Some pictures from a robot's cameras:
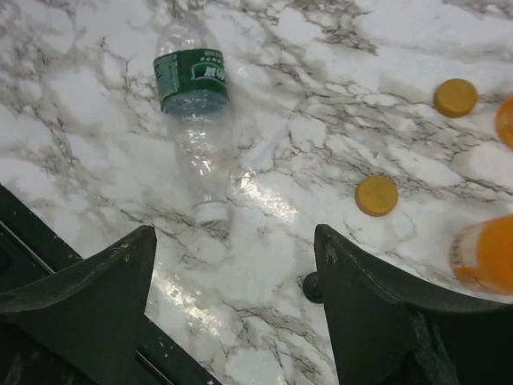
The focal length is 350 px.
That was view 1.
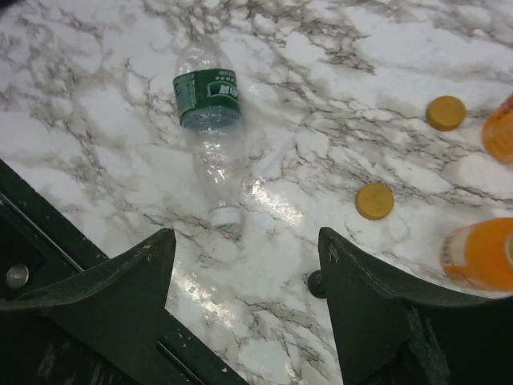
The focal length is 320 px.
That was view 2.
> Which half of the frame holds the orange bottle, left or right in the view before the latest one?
right
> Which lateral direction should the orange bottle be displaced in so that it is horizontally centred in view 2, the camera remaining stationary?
left
